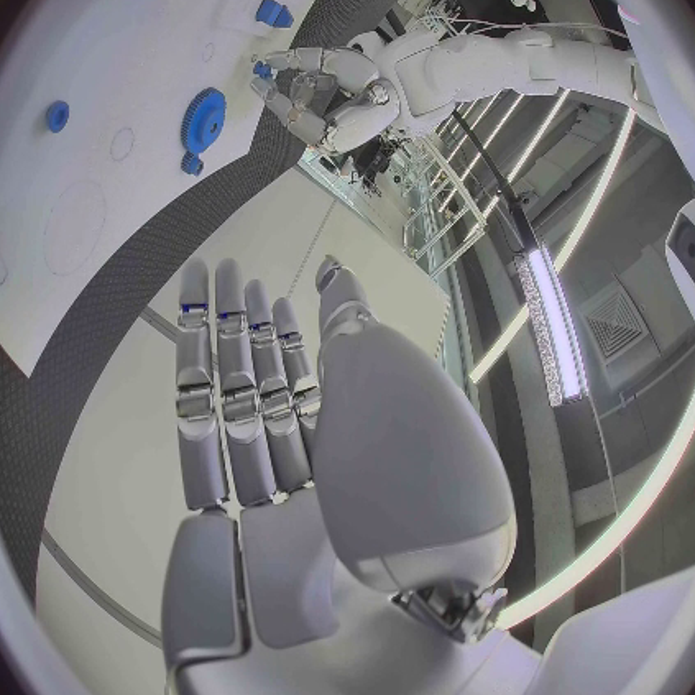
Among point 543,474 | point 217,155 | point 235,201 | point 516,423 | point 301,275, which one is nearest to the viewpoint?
point 217,155

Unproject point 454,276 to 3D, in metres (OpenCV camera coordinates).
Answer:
(1.549, -0.828, 2.908)

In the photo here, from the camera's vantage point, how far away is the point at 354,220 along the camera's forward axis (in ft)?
4.124

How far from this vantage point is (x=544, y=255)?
1.494 ft

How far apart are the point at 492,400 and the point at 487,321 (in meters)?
0.869

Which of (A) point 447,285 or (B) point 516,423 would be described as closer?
(B) point 516,423

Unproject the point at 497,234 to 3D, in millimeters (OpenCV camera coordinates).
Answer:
(2192, -1348, 2620)

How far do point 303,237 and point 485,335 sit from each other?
2485 millimetres

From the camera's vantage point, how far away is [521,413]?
1893 mm

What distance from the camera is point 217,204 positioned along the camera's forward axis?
11.86 inches

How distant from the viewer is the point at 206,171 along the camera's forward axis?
21.7 centimetres

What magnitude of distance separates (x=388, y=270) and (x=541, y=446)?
2040 millimetres

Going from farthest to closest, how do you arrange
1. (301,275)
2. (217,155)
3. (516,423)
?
(516,423)
(301,275)
(217,155)

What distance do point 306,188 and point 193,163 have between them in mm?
1156

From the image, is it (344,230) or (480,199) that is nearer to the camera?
(344,230)

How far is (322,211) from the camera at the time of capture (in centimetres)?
119.2

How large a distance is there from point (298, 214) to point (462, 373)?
7.771 feet

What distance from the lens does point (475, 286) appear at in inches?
112.13

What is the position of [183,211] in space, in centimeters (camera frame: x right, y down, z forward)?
(-21.4, -14.1, 21.8)

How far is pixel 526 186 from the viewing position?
72.69 inches

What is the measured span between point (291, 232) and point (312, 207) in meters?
0.187

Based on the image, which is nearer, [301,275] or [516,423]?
[301,275]

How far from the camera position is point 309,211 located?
45.72 inches
